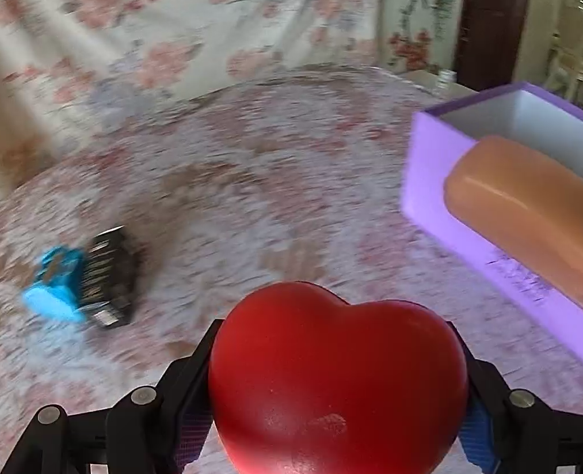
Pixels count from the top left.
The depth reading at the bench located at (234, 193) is 40 centimeters.
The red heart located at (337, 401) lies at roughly 6 centimeters from the camera.
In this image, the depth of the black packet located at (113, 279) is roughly 28 centimeters.
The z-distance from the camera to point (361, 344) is 7 centimeters.
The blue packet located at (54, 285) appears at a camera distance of 27 centimeters.
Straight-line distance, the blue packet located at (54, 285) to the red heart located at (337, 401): 30 centimeters.
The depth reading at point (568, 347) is 22 centimeters.
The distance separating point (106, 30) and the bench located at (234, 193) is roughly 53 centimeters.
